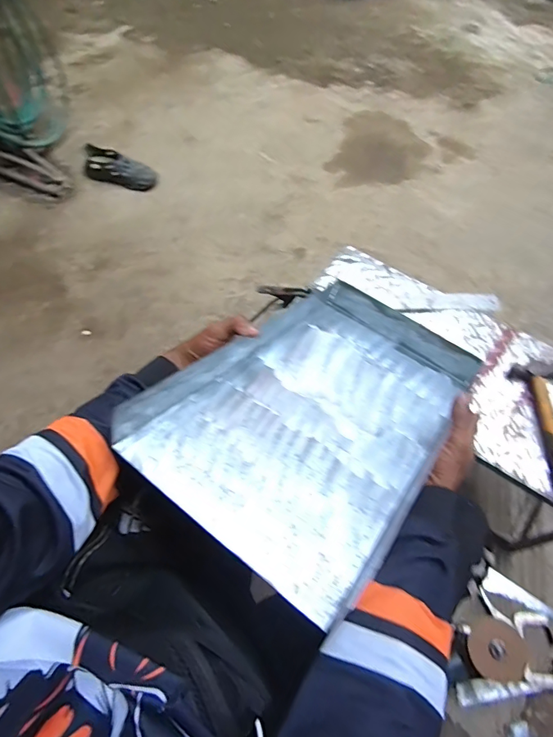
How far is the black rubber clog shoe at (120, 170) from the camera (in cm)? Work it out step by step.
Edges: (85, 160), (158, 179)
Real size across the line of sight ≈ 27.2 cm
Size in the image = √((158 - 85)² + (179 - 160)²) = 75 px
Focal length ≈ 430 px
Depth = focal length × real size / size in the image = 430 × 27.2 / 75 = 155.9 cm
